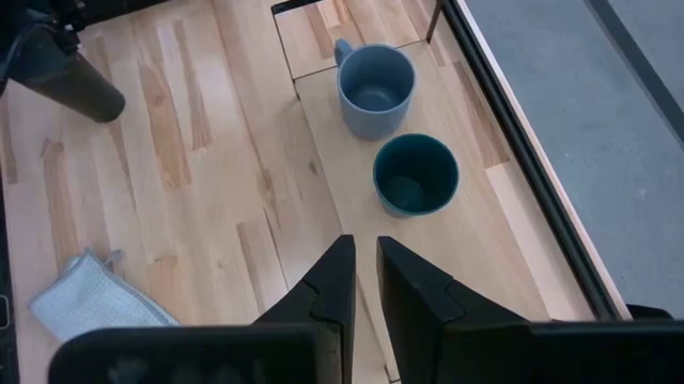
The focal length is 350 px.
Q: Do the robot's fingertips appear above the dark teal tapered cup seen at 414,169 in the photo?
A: no
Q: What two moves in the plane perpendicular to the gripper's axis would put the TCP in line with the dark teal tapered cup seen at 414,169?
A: right: 8 cm / down: 7 cm
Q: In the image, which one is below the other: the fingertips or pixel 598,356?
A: pixel 598,356
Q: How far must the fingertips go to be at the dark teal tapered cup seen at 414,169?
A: 32 cm
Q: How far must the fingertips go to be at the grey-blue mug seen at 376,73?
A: 37 cm
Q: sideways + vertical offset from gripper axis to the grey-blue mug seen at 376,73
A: right: 3 cm / up: 4 cm
